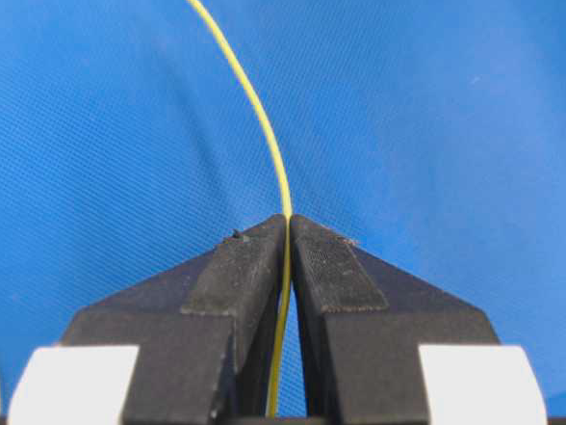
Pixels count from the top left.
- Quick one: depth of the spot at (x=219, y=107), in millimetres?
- about 200 millimetres
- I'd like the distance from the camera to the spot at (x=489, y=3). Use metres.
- about 0.221 metres
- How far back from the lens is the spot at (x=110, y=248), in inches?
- about 7.3 inches
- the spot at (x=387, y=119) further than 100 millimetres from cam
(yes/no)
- yes
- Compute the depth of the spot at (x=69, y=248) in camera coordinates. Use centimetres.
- about 18.5 centimetres
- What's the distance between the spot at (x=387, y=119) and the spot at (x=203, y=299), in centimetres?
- about 14.0 centimetres
